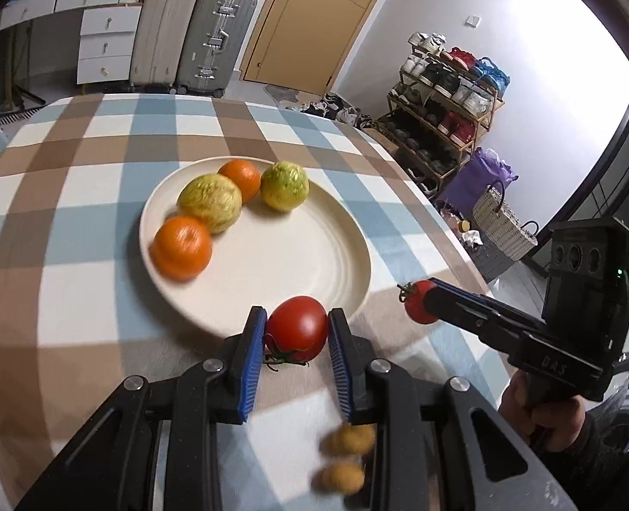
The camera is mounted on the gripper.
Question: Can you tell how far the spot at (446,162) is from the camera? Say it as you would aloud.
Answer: One hundred forty-six centimetres

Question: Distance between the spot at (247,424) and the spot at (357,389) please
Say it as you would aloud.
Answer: Ten centimetres

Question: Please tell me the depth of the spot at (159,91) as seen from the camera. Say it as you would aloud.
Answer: One hundred seventeen centimetres

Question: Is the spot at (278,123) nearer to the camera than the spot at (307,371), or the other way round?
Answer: The spot at (307,371)

